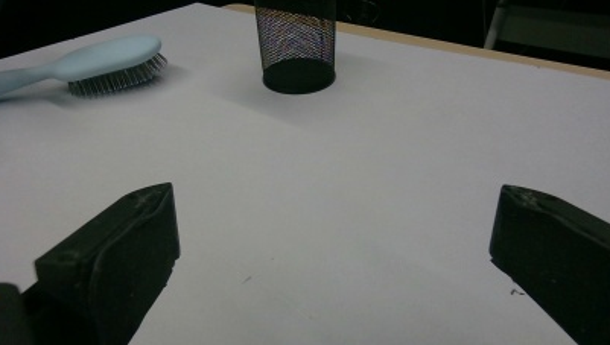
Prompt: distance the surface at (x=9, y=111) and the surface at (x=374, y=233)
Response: approximately 400 millimeters

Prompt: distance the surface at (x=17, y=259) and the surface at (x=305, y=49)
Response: approximately 276 millimeters

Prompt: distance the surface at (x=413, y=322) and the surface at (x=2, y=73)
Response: approximately 458 millimeters

